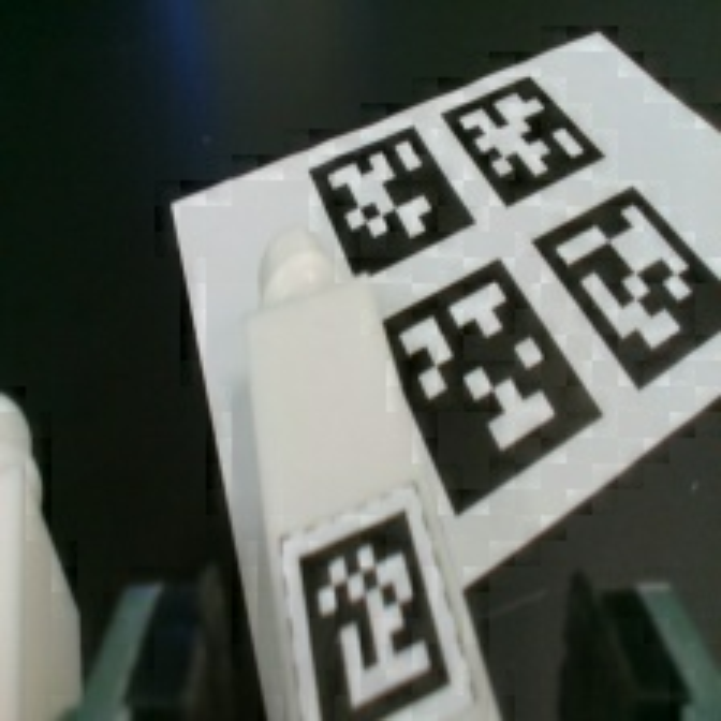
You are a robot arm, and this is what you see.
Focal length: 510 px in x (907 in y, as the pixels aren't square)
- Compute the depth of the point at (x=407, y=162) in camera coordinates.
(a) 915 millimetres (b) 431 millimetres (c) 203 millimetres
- (c)
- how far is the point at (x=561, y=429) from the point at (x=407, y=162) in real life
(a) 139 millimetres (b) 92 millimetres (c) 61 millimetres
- (b)
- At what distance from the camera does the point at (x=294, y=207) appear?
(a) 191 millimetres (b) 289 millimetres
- (a)
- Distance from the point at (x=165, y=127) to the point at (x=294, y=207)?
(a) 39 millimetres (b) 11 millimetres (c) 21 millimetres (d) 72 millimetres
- (d)
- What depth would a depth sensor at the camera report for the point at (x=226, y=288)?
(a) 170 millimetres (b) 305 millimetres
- (a)
